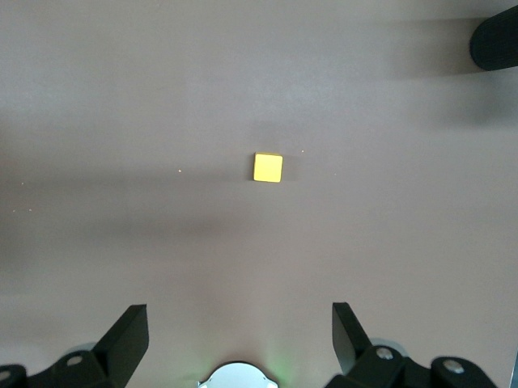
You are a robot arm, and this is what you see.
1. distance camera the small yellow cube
59cm
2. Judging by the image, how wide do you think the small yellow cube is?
5cm
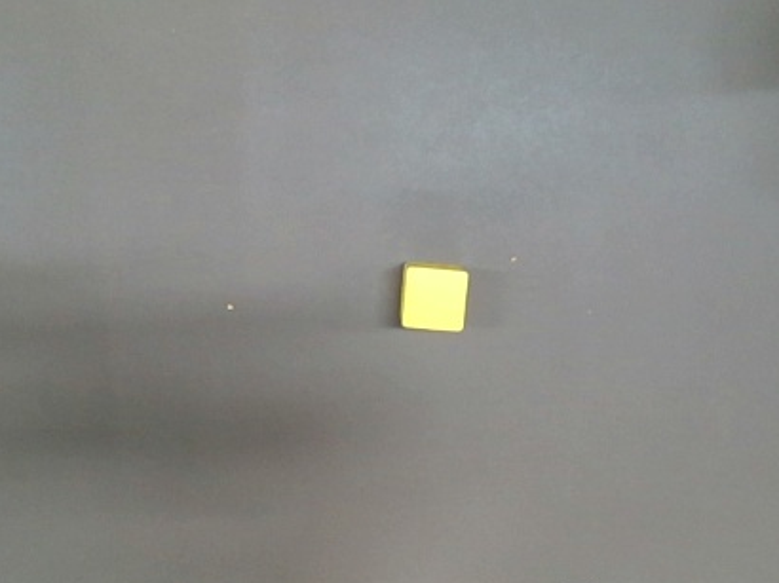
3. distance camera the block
59cm
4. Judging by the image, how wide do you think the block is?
6cm
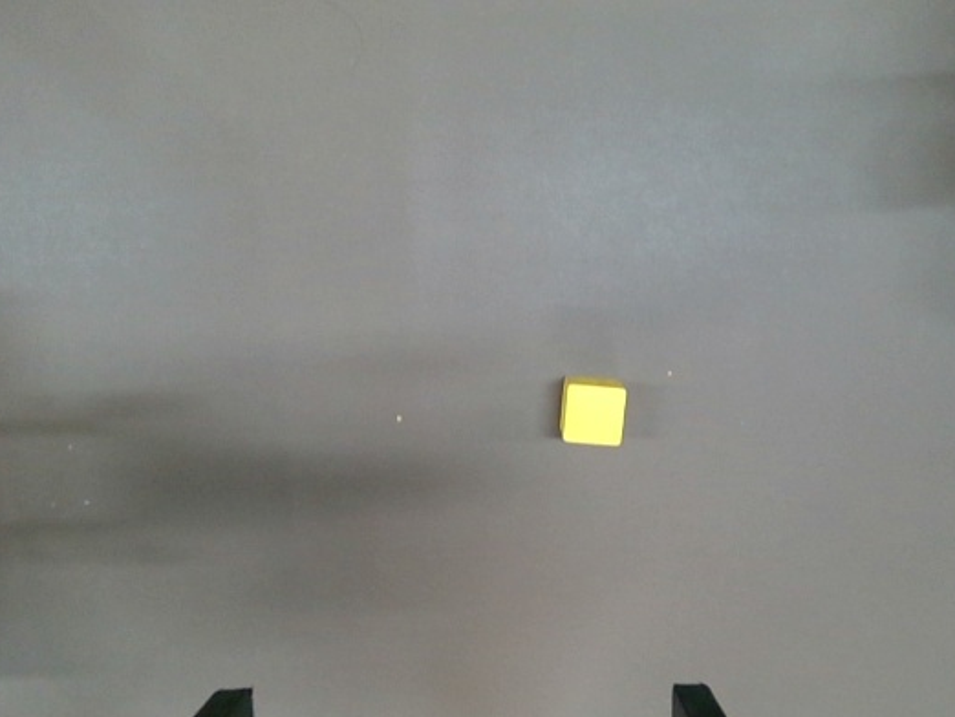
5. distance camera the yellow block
60cm
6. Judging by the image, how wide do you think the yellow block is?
5cm
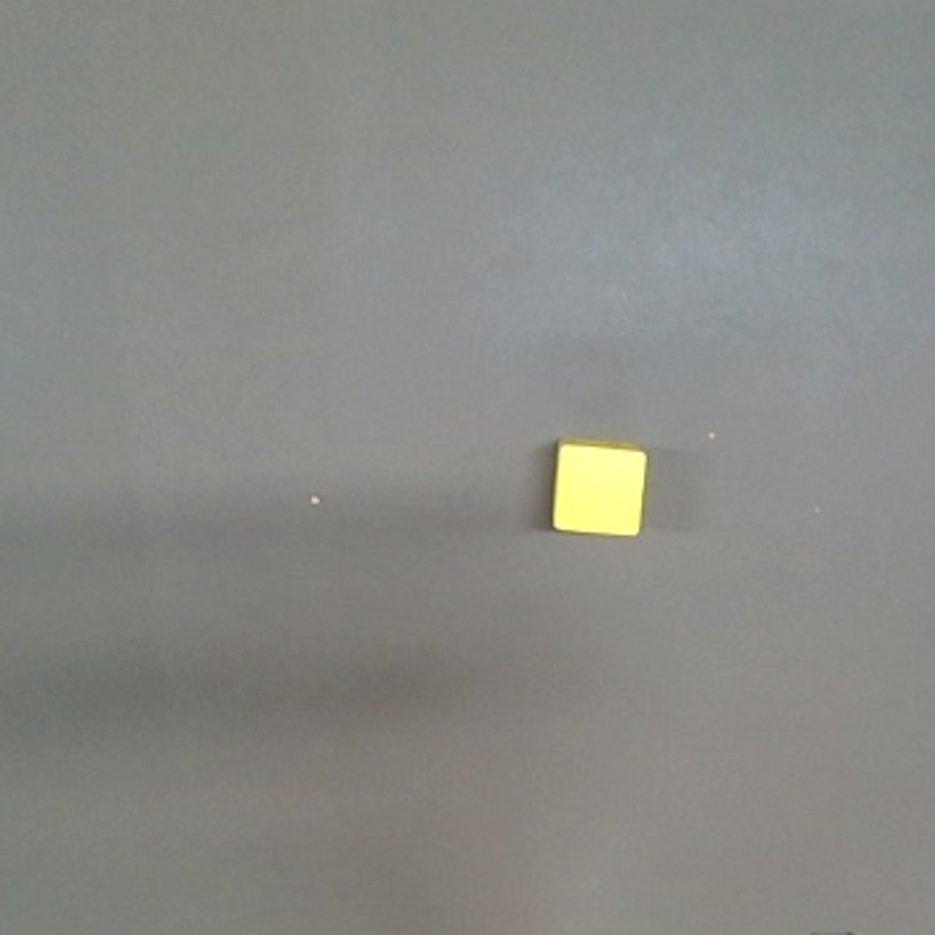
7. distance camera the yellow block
58cm
